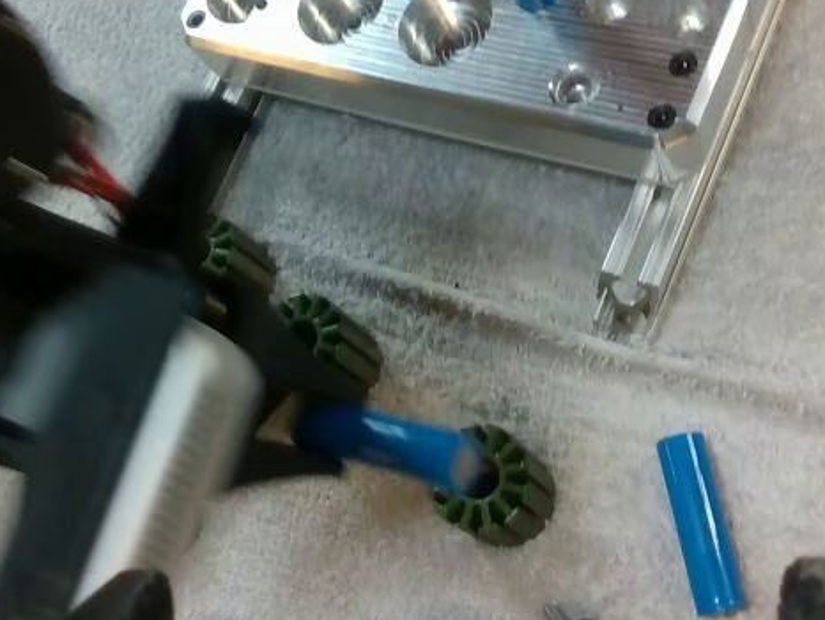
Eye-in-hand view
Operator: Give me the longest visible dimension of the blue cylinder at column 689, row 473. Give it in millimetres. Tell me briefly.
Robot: 65 millimeters, roughly.
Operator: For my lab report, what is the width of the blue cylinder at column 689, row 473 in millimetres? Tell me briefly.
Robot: Somewhere near 18 millimeters.
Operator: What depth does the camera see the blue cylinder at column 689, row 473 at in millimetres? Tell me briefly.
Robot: Roughly 397 millimeters from the viewpoint.
